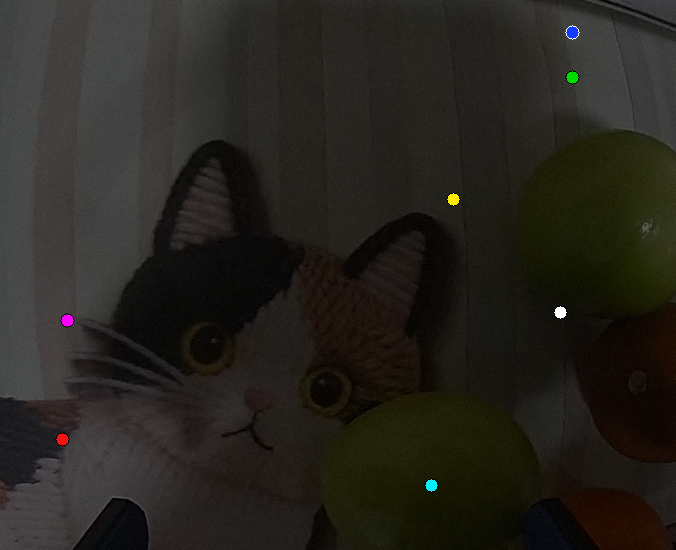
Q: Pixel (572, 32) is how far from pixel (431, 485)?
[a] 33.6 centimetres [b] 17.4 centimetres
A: b
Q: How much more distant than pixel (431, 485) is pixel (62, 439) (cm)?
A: 2.9 centimetres
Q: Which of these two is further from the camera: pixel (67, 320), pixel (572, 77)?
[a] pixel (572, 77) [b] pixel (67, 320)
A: a
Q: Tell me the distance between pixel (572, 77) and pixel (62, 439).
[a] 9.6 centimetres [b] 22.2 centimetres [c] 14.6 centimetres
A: b
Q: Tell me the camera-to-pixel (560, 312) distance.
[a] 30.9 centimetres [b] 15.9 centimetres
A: b
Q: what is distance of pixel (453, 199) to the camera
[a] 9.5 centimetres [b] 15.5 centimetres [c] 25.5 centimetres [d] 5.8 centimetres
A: b
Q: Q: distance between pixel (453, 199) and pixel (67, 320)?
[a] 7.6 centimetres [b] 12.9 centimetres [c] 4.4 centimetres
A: b
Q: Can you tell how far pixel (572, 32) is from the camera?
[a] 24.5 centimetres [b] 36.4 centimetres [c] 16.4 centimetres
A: c
